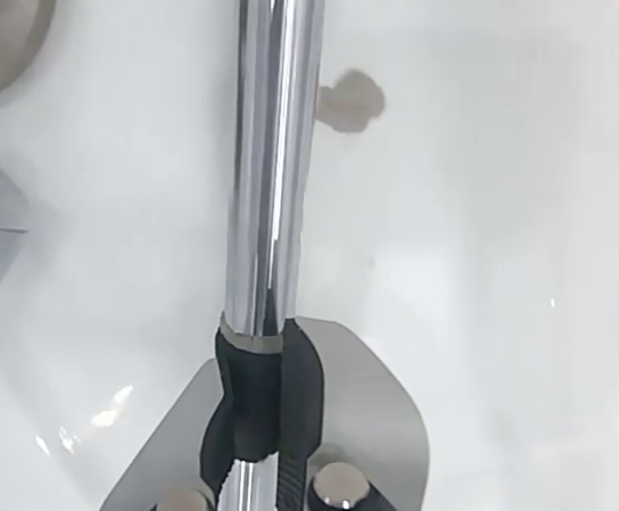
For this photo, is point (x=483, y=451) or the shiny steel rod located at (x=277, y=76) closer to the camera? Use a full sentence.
Of point (x=483, y=451) and the shiny steel rod located at (x=277, y=76), the shallower in depth is the shiny steel rod located at (x=277, y=76).
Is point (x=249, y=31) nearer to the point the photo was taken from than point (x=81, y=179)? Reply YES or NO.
YES
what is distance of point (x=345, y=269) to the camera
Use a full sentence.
In this image, the depth of point (x=345, y=269) is roughly 13.7 cm.
